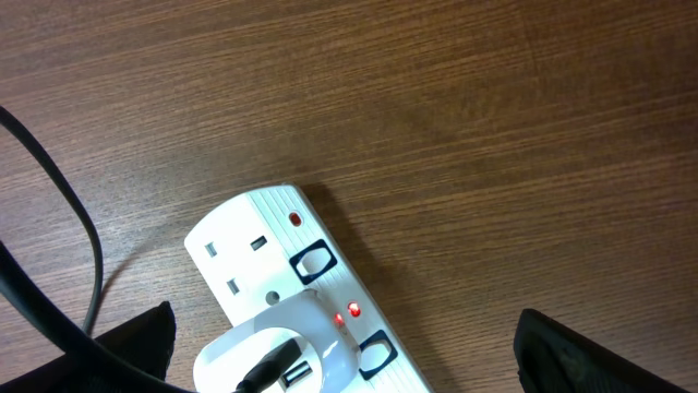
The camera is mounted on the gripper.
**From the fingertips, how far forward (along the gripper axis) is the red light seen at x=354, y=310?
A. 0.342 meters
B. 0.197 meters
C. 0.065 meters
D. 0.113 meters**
C

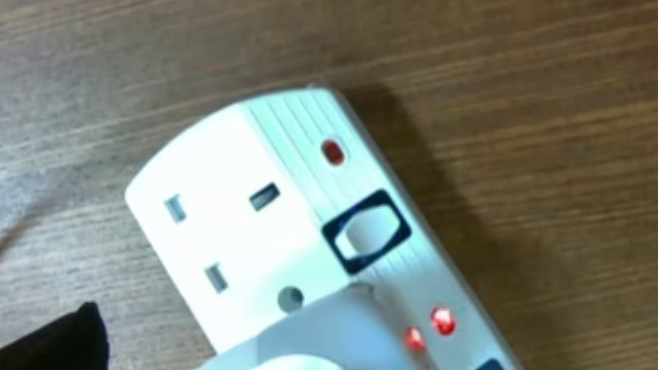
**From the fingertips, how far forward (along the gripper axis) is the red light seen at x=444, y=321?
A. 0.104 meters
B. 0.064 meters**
B

